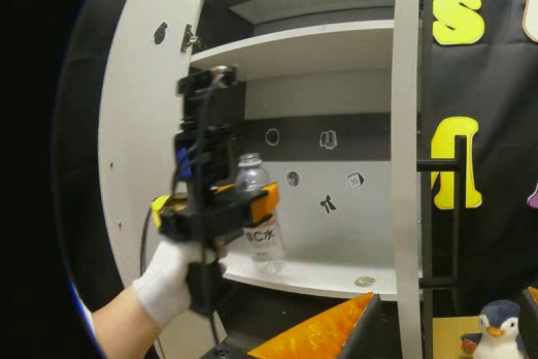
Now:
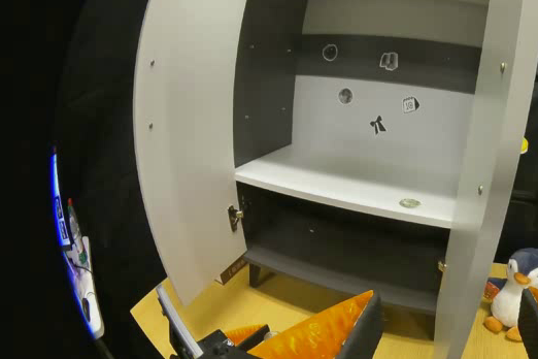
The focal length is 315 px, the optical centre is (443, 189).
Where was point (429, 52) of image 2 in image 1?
[366, 124]
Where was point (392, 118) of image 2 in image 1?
[340, 195]
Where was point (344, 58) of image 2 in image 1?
[287, 141]
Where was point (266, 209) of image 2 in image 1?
[241, 295]
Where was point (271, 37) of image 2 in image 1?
[217, 125]
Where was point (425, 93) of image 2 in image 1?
[368, 166]
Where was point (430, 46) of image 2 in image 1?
[363, 117]
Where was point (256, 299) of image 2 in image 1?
out of view
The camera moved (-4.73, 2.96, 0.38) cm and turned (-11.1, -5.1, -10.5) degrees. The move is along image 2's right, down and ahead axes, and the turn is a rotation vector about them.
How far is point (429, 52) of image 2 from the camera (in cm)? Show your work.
Match in image 1: (366, 124)
Lens distortion: too large to triangulate
Depth ≈ 69.0 cm
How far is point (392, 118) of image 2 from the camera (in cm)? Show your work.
Match in image 1: (340, 195)
Lens distortion: too large to triangulate
Depth ≈ 77.1 cm
